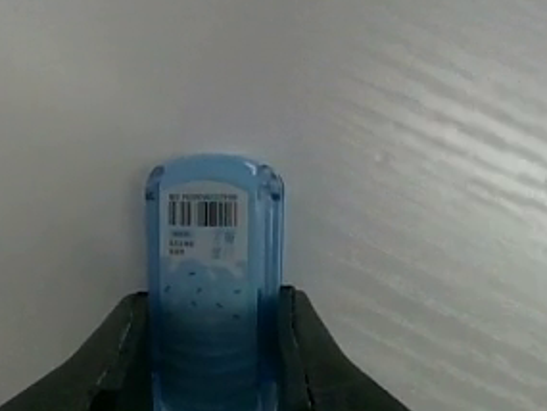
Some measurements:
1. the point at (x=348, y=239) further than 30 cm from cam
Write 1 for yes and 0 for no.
0
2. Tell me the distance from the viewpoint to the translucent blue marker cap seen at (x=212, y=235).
13.2 cm
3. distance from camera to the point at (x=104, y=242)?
14.9 cm
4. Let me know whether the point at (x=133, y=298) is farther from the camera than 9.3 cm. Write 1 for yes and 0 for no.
1
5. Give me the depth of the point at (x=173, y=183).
13.2 cm
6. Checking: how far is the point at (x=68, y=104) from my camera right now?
14.9 cm
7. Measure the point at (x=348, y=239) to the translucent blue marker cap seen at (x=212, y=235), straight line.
3.0 cm
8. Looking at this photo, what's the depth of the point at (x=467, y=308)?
14.8 cm
